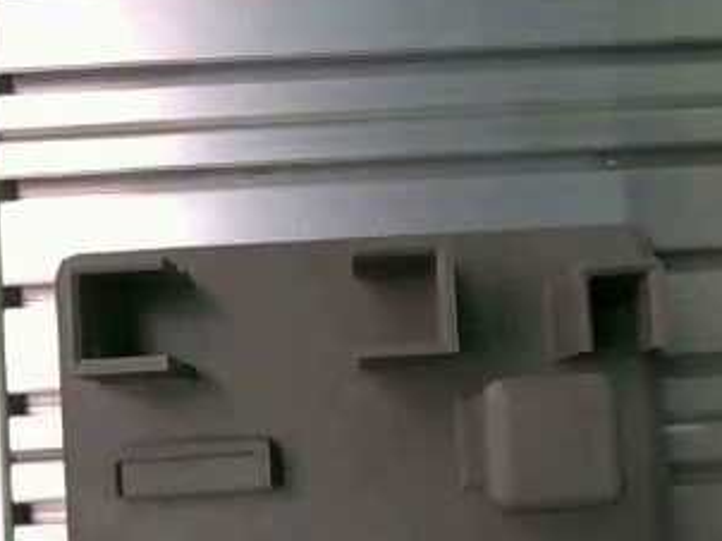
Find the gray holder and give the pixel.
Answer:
(343,367)

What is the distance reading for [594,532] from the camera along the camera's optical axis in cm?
33.2

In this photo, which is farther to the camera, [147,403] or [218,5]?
[218,5]

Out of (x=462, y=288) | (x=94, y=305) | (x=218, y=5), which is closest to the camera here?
(x=94, y=305)

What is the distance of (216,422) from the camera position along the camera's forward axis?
0.338m

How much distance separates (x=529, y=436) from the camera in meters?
0.200

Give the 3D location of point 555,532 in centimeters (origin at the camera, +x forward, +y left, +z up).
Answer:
(33.2, -7.0, -9.4)

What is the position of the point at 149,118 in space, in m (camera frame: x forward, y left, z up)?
(0.366, 0.079, 0.055)

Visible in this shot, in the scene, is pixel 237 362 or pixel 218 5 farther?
pixel 218 5

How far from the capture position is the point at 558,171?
1.189ft

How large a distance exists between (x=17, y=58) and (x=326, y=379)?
0.167 meters

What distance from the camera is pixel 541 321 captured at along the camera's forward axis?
13.55 inches

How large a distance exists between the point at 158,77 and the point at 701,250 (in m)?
0.213

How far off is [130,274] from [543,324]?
0.479 feet

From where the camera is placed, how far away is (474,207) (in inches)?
14.09

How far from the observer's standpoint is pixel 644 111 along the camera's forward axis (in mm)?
367

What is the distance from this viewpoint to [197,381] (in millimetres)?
341

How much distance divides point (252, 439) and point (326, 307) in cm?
5.4
